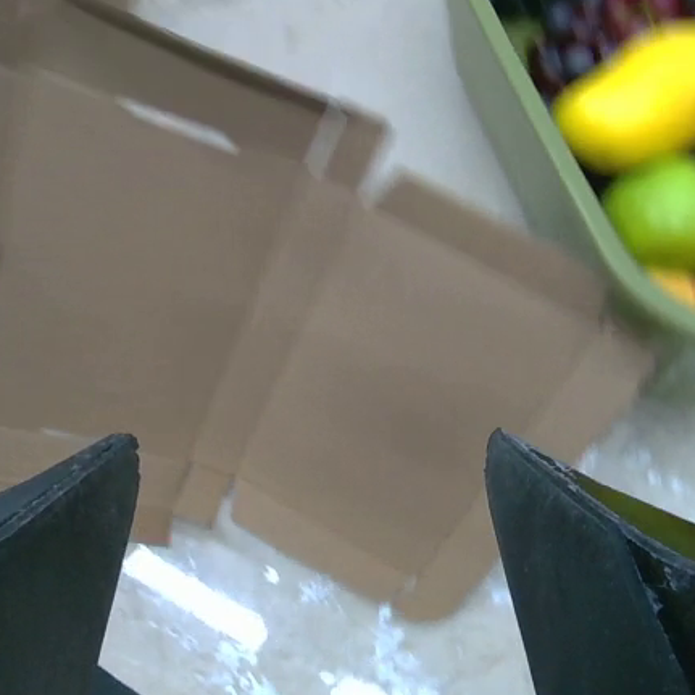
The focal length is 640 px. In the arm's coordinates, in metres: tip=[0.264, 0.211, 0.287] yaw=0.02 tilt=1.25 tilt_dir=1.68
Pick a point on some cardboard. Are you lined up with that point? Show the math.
Cardboard: at (195, 287)
Going straight down, the gripper lands at: (414, 544)
Offset right in the picture ≈ -0.098 m
Offset up in the picture ≈ 0.123 m
Picture right, in the arm's axes = (cos(yaw), sin(yaw)) = (cos(0.02), sin(0.02)) = (1.000, 0.020)
Picture up, in the arm's axes = (-sin(yaw), cos(yaw)) = (-0.020, 1.000)
Move = offset right · picture right + offset up · picture up = -0.098 · (1.000, 0.020) + 0.123 · (-0.020, 1.000) = (-0.100, 0.121) m
New position = tip + move = (0.264, 0.211) + (-0.100, 0.121) = (0.164, 0.332) m
Distance to move = √((-0.100)² + 0.121²) = 0.157 m
Lined up (within 0.02 m)? 0.157 ≥ 0.02, so no
